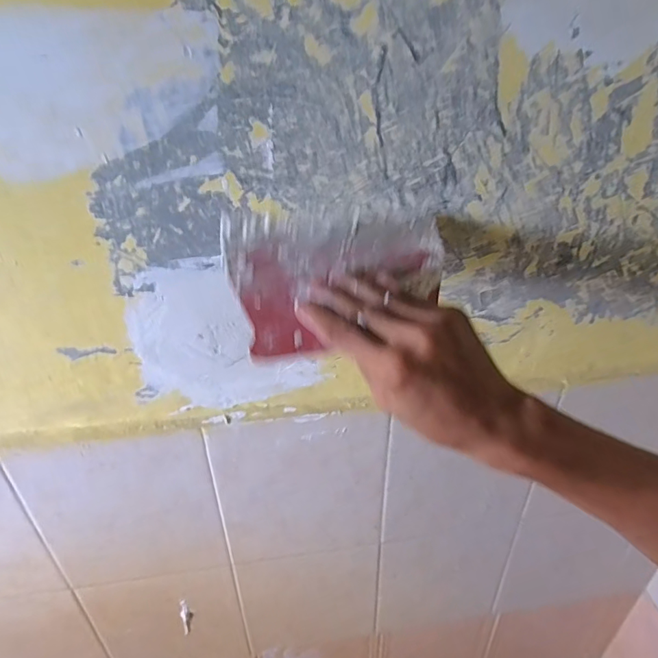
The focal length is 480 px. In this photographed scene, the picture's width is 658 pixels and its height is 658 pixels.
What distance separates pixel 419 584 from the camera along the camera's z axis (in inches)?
29.01

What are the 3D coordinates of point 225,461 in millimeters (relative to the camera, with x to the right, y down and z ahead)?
(-114, 146, 523)

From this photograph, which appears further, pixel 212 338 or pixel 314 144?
pixel 212 338

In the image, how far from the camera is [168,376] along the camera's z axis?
18.19 inches

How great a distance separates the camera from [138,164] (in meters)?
0.353

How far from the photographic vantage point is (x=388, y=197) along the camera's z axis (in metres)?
0.396

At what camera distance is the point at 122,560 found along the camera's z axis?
0.600 m

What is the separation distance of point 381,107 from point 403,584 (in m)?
0.674

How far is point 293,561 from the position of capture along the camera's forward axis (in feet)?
2.146

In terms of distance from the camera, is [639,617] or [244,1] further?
[639,617]

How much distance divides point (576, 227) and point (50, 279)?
0.462 meters

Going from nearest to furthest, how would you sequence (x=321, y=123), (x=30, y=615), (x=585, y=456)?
(x=585, y=456) < (x=321, y=123) < (x=30, y=615)

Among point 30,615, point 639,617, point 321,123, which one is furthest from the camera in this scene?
point 639,617

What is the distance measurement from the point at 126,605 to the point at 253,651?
240mm

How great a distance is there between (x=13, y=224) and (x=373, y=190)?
0.280 m

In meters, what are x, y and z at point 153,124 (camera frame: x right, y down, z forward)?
(-0.125, -0.146, 0.339)

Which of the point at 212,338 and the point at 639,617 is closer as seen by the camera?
the point at 212,338

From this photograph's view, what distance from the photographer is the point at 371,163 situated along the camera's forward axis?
0.378 metres

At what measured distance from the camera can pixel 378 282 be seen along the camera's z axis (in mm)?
346

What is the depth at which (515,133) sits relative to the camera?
1.257 feet

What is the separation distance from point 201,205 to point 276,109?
0.093 m

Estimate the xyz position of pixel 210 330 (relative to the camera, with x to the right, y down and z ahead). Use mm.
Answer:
(-110, 1, 440)

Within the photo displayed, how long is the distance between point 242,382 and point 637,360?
43.6 cm
